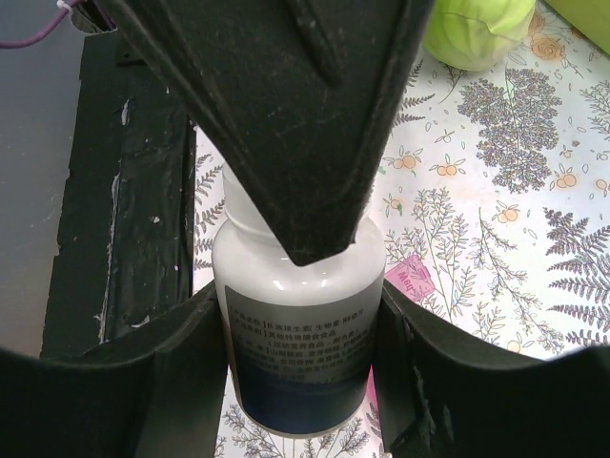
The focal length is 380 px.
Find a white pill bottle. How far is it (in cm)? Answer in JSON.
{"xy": [299, 324], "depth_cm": 9.4}
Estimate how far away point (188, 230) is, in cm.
33.5
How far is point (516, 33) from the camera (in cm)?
29.8
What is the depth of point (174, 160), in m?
0.36
